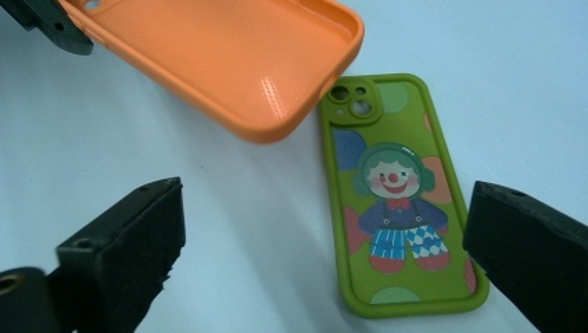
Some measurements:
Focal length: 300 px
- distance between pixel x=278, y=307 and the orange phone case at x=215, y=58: 0.128 meters
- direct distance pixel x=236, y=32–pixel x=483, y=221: 0.125 meters
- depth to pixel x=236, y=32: 0.140 meters
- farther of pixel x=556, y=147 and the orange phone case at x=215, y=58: Pixel x=556, y=147
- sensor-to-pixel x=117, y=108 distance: 0.221 meters
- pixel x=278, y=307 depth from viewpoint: 0.159 meters
